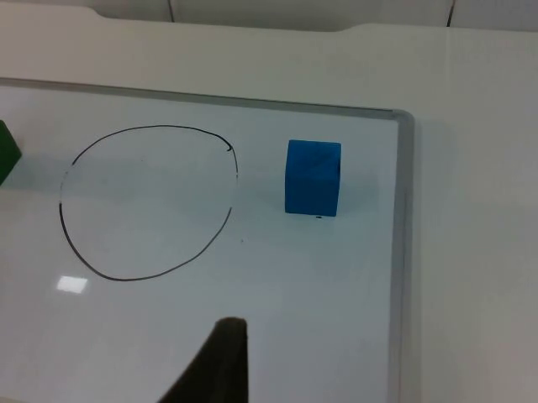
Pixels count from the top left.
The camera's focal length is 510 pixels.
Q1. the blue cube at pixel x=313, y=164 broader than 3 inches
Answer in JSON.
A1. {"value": false}

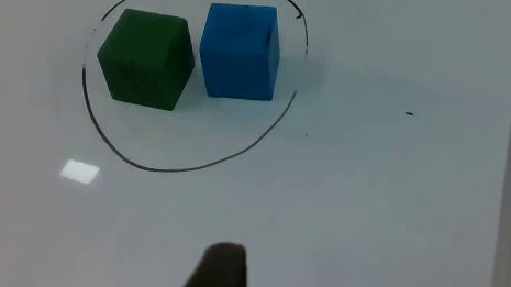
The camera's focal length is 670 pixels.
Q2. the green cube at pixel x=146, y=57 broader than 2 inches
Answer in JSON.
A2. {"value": true}

